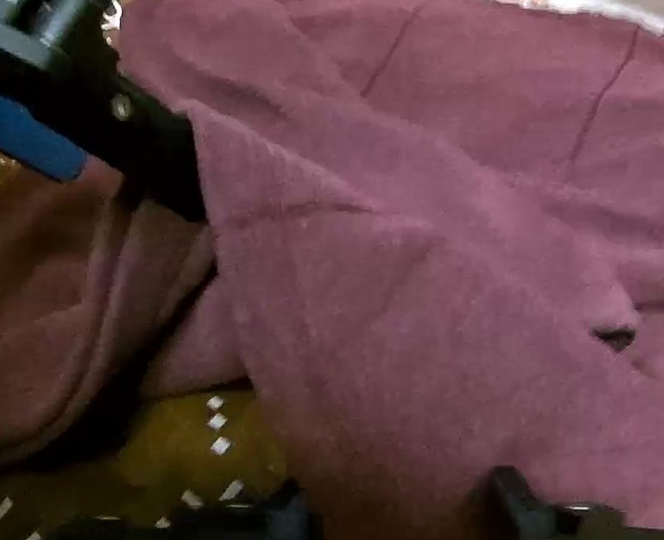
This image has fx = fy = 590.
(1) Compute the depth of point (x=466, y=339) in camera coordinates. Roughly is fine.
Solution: around 13 centimeters
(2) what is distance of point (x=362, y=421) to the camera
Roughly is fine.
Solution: around 12 centimeters
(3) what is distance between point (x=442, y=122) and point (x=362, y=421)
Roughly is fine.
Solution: around 20 centimeters
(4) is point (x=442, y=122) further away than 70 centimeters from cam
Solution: no
